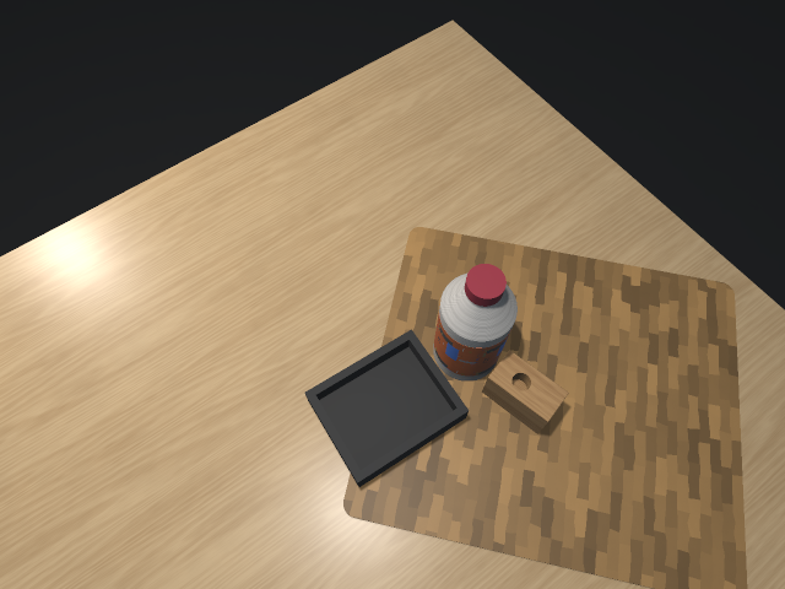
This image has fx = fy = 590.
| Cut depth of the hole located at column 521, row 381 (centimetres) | 1.8 cm |
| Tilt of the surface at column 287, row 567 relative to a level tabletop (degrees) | 0 degrees |
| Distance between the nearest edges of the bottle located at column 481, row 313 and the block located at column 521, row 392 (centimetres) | 0.5 cm |
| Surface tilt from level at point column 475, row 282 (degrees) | 1 degree |
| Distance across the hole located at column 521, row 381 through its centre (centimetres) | 1.7 cm |
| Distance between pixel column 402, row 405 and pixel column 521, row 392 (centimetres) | 10.7 cm |
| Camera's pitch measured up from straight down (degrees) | 27 degrees |
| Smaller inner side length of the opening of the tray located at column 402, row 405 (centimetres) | 7.7 cm |
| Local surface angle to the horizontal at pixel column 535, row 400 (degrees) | 0 degrees |
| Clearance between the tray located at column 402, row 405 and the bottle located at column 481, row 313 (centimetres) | 0.7 cm |
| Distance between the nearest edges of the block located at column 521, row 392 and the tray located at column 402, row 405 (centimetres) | 2.7 cm |
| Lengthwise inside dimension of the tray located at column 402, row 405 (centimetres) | 9.8 cm |
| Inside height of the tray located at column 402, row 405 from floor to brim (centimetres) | 1.8 cm |
